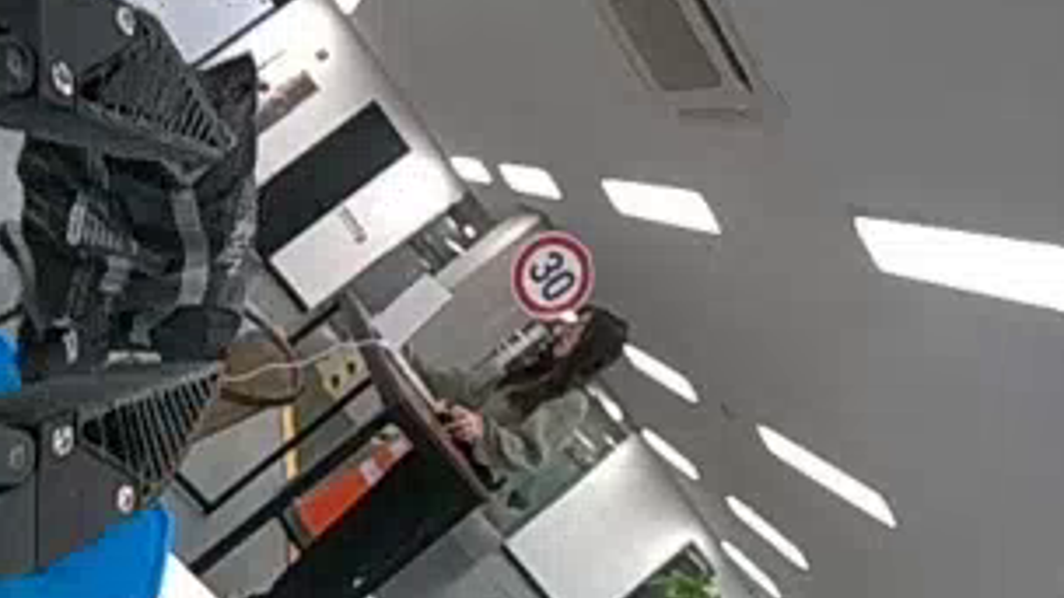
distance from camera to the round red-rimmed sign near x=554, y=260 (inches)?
Maybe 159 inches.
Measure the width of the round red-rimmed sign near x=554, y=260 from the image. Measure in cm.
It's about 41 centimeters across.
